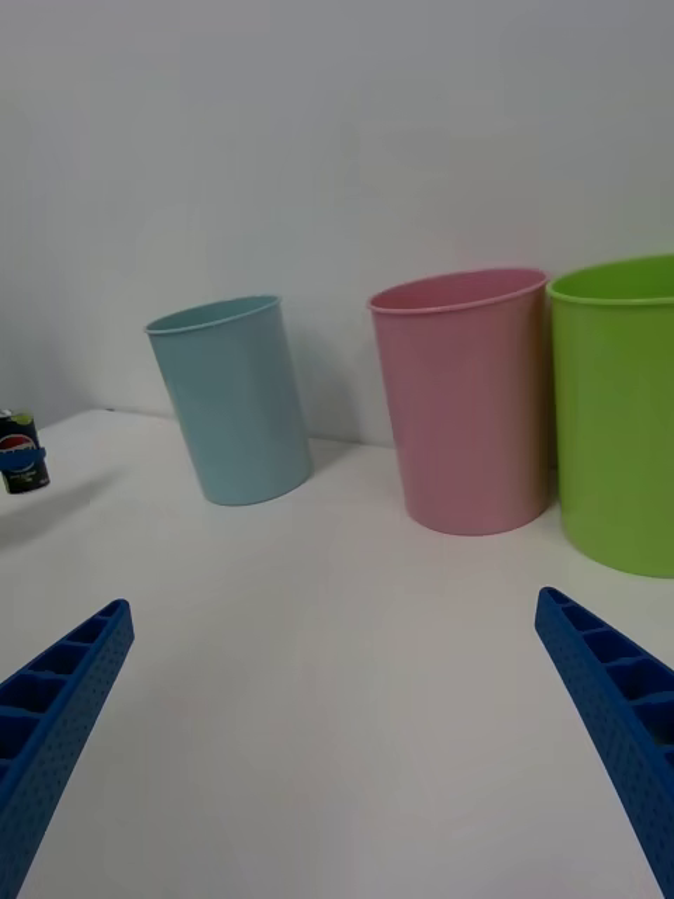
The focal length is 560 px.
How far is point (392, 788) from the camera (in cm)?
32.4
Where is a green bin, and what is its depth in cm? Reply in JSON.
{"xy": [618, 415], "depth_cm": 37.2}
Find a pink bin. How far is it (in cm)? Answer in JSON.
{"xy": [464, 401], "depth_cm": 44.7}
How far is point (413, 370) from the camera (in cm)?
45.4
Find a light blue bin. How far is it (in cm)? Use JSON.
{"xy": [235, 401], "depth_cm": 59.4}
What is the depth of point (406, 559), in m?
0.512
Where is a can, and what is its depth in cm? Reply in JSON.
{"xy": [21, 453], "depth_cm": 69.6}
